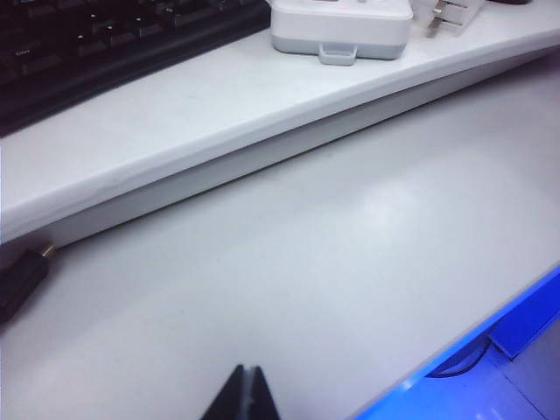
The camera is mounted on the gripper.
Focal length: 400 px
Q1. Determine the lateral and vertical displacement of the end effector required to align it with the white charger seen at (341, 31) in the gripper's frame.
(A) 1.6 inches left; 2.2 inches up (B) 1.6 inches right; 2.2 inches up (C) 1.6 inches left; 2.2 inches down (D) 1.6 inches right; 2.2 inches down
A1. (B) 1.6 inches right; 2.2 inches up

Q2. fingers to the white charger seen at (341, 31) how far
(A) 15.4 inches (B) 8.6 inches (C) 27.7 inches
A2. (B) 8.6 inches

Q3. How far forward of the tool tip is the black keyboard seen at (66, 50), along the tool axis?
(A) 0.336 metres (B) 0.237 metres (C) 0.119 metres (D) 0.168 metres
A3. (D) 0.168 metres

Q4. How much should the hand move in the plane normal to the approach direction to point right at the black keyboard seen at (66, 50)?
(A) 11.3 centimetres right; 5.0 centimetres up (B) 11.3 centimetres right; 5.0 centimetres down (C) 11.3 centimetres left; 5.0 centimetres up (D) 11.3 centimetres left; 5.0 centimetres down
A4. (C) 11.3 centimetres left; 5.0 centimetres up

